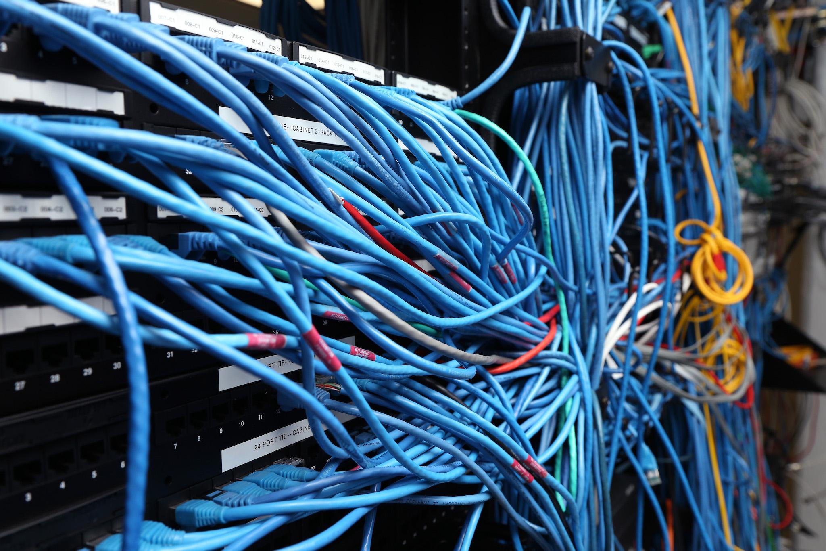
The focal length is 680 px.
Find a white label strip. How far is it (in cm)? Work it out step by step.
Location: (269, 361)
Opposite edges: (218, 382), (355, 341)
Apparent size = √((355 − 218)² + (382 − 341)²) = 143 px
Actual size ≈ 6.4 cm
Distance = focal length × actual size ÷ apparent size = 680 × 6.4 ÷ 143 = 30.4 cm
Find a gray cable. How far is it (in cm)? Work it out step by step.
Location: (381, 307)
Opposite edges: (267, 208), (506, 362)
Apparent size = √((506 − 267)² + (362 − 208)²) = 284 px
Actual size ≈ 11.1 cm
Distance = focal length × actual size ÷ apparent size = 680 × 11.1 ÷ 284 = 26.6 cm
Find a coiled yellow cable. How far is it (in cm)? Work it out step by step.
Location: (713, 233)
Opposite edges: (671, 10), (725, 302)
Apparent size = √((725 − 671)² + (302 − 10)²) = 297 px
Actual size ≈ 25.3 cm
Distance = focal length × actual size ÷ apparent size = 680 × 25.3 ÷ 297 = 57.9 cm
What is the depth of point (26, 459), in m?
0.240
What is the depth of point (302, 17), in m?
0.432
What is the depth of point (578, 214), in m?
0.434
